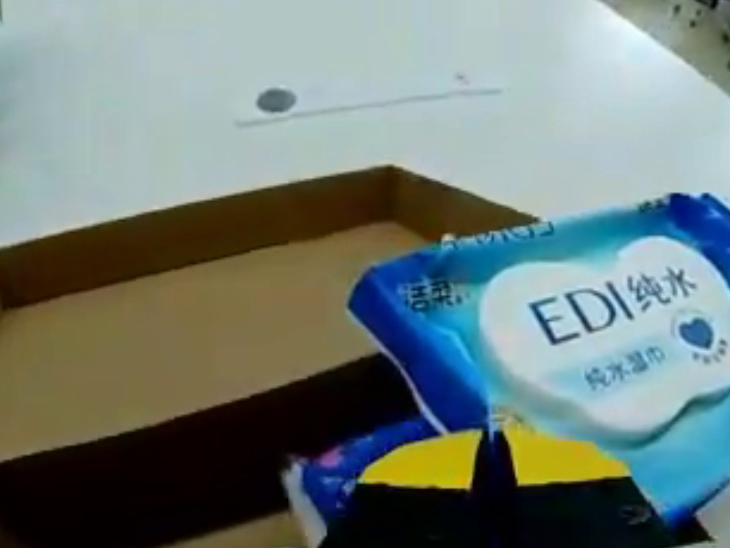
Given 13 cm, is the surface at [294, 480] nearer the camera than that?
No

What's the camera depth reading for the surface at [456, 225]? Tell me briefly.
Estimated at 29.2 cm.

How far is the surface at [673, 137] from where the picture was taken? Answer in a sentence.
It's about 51.2 cm away.

